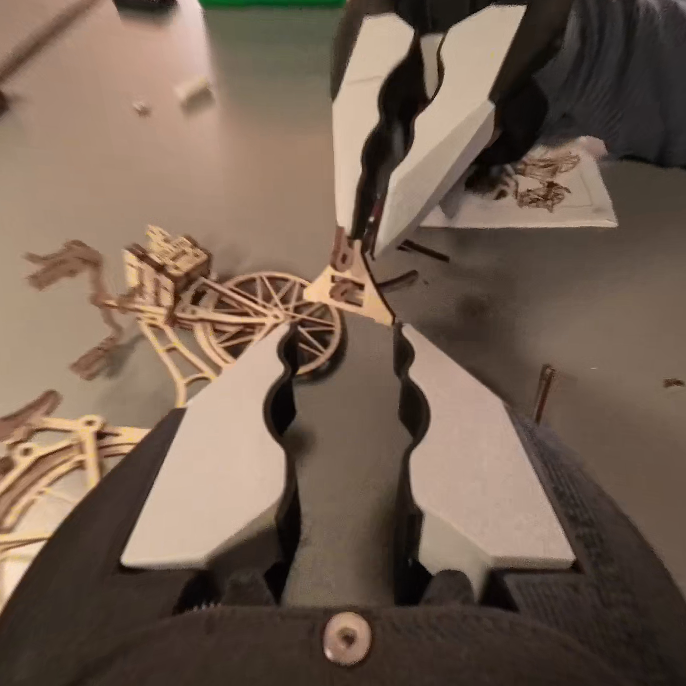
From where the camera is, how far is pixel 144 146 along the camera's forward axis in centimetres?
30.8

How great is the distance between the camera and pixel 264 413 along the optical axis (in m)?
0.092

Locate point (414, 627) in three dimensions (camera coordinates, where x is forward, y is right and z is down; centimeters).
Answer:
(4.9, 0.9, 3.7)

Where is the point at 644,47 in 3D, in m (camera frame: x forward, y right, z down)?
(0.218, 0.160, -0.154)

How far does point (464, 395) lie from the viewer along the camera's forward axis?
0.097 meters

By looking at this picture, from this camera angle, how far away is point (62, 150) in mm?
312

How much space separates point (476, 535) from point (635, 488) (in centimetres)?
13.4

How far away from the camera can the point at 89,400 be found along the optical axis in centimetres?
19.3

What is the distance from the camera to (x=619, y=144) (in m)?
0.254

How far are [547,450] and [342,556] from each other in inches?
3.92

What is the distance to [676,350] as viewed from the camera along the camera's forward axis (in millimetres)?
188

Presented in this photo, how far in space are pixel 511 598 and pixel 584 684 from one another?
0.044ft

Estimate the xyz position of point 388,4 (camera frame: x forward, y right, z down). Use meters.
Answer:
(0.172, 0.019, -0.137)

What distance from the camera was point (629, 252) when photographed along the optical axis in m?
0.224

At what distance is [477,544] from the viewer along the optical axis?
0.063m

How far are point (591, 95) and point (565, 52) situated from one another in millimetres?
32
